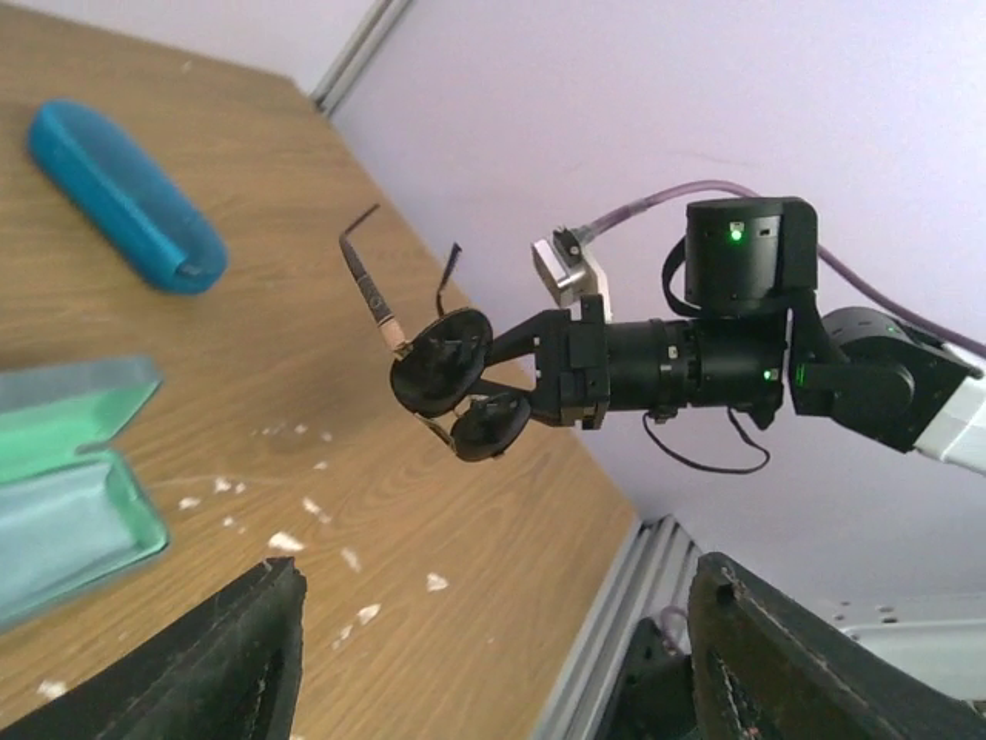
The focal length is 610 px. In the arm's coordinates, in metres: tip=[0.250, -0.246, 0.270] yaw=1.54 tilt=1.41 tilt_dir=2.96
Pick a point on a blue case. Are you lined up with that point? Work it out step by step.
Blue case: at (87, 154)
Going straight down, the gripper lands: below the image
Offset right in the image ≈ -0.175 m
Offset up in the image ≈ 0.352 m
Image right, in the arm's axes = (cos(yaw), sin(yaw)) = (cos(1.54), sin(1.54)) = (0.031, 1.000)
Image up, in the arm's axes = (-sin(yaw), cos(yaw)) = (-1.000, 0.031)
Move = offset right × image right + offset up × image up = -0.175 × (0.031, 1.000) + 0.352 × (-1.000, 0.031) = (-0.357, -0.164) m
Goal = tip + move = (0.250, -0.246) + (-0.357, -0.164) = (-0.107, -0.410) m
Length of the move = √((-0.357)² + (-0.164)²) = 0.393 m
Lined up (within 0.02 m)? 0.393 ≥ 0.02, so no
